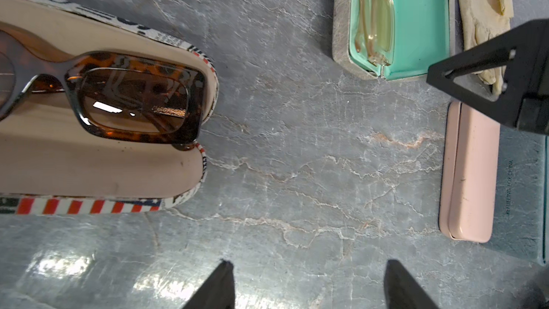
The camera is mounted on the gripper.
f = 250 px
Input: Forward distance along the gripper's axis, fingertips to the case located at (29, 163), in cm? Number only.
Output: 4
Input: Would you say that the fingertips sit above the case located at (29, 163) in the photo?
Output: no
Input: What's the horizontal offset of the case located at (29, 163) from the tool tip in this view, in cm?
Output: 14 to the left
